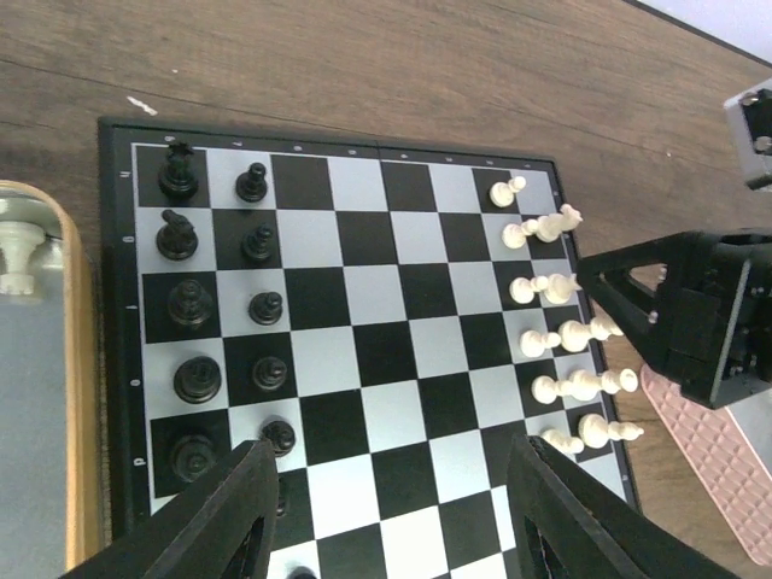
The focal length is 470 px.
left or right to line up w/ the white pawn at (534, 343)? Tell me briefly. From what I can see, right.
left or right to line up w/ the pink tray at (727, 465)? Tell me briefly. From what I can see, right.
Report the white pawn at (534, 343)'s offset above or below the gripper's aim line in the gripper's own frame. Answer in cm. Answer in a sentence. It's 7.2 centimetres down in the gripper's frame.
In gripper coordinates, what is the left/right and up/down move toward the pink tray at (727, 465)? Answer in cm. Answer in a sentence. Go 22.7 centimetres right and 16.6 centimetres down.
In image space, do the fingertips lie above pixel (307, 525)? Yes.
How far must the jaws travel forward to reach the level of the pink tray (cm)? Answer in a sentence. It's 16.6 centimetres.
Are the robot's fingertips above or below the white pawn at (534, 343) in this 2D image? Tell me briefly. The robot's fingertips appear below the white pawn at (534, 343) in the 2D image.
